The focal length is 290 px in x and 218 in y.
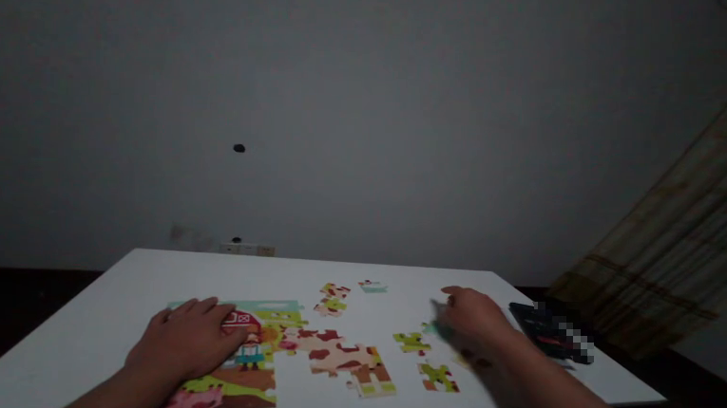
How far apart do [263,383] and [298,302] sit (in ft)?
0.637

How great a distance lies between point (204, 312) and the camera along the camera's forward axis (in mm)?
368

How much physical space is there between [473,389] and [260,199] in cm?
125.0

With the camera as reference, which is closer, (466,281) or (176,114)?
(466,281)

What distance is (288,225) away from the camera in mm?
1435

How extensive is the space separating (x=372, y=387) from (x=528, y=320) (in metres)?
0.347

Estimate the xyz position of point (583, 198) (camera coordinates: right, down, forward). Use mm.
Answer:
(1237, -21, 1796)

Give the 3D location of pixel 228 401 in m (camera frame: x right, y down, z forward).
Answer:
(-0.151, 0.288, 0.267)

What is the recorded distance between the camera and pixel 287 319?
0.432 metres

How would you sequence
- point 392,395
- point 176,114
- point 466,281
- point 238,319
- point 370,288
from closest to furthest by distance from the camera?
point 392,395, point 238,319, point 370,288, point 466,281, point 176,114

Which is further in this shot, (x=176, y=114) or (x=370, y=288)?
(x=176, y=114)

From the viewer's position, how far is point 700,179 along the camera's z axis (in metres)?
1.608

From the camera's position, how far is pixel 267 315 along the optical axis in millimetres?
431

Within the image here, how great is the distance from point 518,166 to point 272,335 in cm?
171.2

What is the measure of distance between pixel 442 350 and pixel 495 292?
0.265 metres

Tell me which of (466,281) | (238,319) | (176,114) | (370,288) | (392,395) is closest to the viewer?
(392,395)

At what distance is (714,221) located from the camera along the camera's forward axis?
61.01 inches

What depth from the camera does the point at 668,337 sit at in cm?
153.0

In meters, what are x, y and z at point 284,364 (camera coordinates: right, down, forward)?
(-0.104, 0.278, 0.335)

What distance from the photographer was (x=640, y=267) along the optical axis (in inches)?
66.66

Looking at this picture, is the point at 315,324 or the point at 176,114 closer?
the point at 315,324

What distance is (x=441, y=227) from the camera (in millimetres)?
1849

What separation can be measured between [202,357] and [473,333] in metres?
0.369
